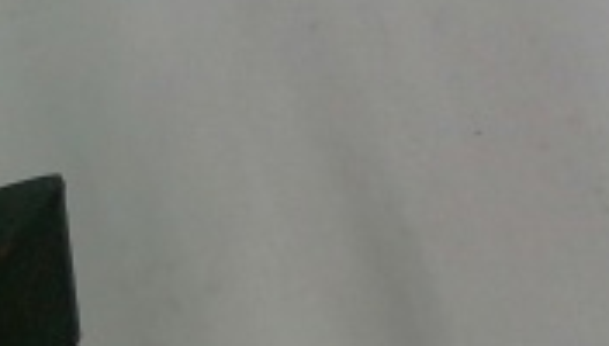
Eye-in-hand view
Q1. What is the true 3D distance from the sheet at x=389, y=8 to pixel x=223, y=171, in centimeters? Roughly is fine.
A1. Approximately 7 cm.

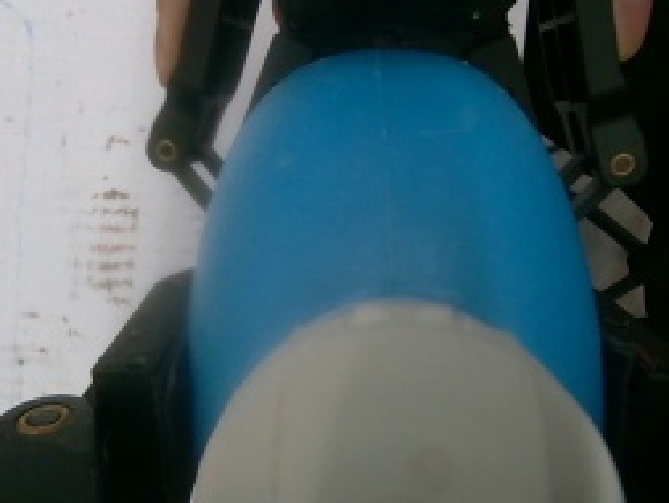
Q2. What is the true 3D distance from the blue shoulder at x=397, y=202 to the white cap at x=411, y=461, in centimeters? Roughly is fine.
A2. Approximately 3 cm.

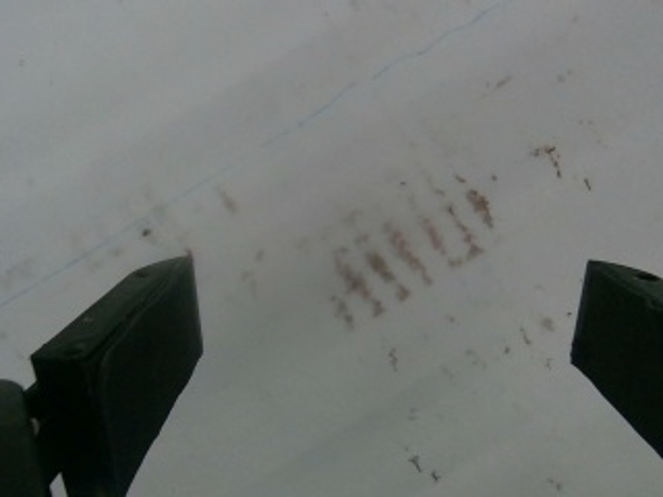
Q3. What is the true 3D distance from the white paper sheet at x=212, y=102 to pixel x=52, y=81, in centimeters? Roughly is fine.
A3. Approximately 6 cm.

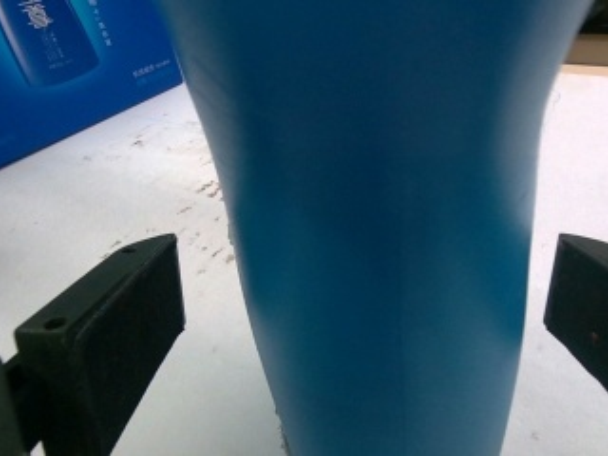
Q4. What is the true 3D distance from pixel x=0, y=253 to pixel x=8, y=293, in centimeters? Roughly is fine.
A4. Approximately 4 cm.

